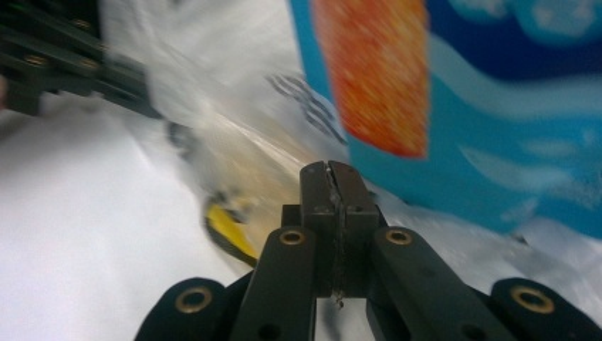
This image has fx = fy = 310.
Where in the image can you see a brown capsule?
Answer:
This image doesn't seem to have a brown capsule in it.
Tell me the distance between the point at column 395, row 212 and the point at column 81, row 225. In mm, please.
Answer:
The distance separating the point at column 395, row 212 and the point at column 81, row 225 is roughly 166 mm.
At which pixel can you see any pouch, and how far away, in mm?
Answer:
column 497, row 107, 77 mm
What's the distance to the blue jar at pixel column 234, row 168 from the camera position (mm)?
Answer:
I'd need a view that shows the blue jar, and this one doesn't.
